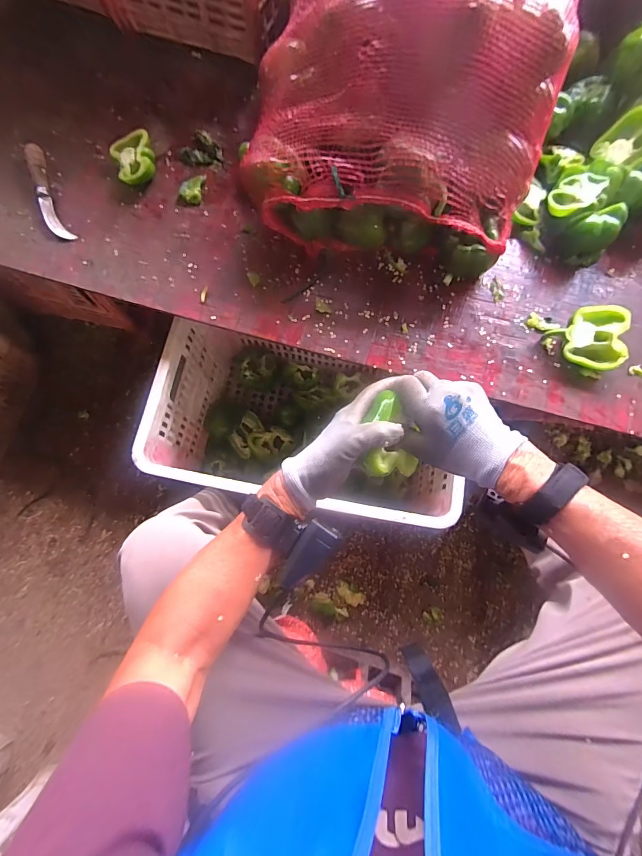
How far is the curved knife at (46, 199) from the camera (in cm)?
62.6
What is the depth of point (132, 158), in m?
0.608
